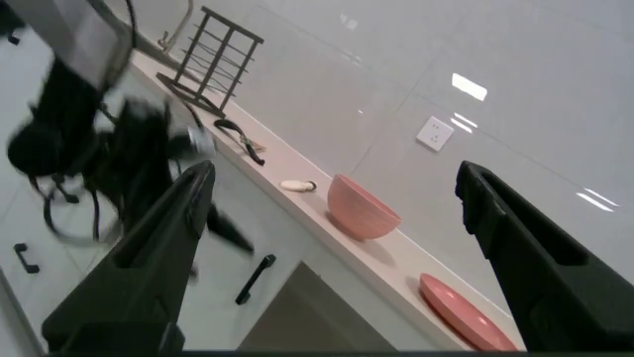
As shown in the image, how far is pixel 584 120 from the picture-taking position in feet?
2.782

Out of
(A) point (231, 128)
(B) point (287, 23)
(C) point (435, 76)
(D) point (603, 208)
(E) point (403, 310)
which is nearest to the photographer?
(E) point (403, 310)

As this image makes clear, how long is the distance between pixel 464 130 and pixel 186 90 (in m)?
0.786

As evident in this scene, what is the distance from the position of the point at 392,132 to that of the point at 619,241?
25.48 inches

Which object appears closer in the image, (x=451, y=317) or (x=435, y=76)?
(x=451, y=317)

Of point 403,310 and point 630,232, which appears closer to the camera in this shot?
point 403,310

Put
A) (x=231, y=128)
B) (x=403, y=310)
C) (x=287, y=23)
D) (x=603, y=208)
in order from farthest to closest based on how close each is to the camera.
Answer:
(x=287, y=23), (x=603, y=208), (x=231, y=128), (x=403, y=310)

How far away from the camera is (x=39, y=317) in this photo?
805 mm

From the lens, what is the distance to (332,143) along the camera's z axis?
116.8 centimetres

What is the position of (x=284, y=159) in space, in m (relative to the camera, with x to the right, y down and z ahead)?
(-0.075, -0.051, 0.828)

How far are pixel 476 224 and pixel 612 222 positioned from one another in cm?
98.6

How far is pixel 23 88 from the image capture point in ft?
2.945

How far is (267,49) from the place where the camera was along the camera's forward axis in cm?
133.0

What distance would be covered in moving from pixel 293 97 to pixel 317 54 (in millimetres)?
186

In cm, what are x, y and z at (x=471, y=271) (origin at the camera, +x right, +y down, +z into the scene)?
(45.1, 26.4, 93.1)

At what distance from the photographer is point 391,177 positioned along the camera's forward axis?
1061 mm

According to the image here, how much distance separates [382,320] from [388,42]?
0.946 m

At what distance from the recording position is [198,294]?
596mm

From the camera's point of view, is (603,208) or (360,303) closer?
(360,303)

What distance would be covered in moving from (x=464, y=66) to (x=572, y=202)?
19.03 inches

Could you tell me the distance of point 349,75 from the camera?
3.814 feet

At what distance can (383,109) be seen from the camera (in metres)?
1.095

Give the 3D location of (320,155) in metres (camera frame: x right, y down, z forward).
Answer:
(0.022, -0.087, 1.184)
